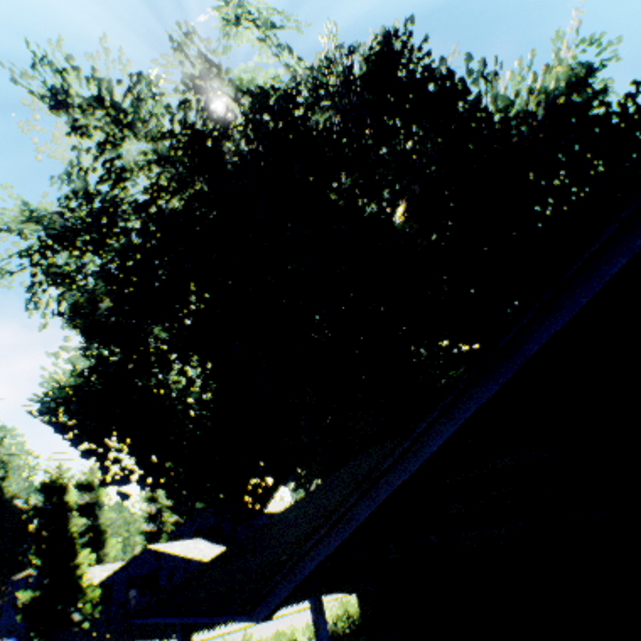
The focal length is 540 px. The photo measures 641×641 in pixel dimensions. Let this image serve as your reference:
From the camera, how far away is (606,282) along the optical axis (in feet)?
9.03

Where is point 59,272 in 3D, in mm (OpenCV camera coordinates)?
(-8731, -1640, 18270)

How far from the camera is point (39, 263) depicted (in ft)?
54.1

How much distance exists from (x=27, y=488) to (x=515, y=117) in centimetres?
8205

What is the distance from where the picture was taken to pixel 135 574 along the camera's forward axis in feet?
158

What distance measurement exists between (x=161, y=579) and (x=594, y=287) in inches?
2036

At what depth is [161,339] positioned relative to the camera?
57.3 ft

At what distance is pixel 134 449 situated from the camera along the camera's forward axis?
16.0 meters

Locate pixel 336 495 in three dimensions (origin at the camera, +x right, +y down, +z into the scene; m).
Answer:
(0.29, 3.00, 9.29)

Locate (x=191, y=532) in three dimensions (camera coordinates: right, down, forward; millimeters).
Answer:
(-13853, 22830, 58384)

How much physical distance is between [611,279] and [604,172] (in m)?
18.5

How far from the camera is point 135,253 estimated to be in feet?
55.0

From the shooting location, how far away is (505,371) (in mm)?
3214

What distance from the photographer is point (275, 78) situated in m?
20.2

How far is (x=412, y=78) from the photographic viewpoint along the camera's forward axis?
19.7 m

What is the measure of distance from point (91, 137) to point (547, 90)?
625 inches

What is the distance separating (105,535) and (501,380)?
8657 centimetres

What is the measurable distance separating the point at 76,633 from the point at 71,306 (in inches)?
1558
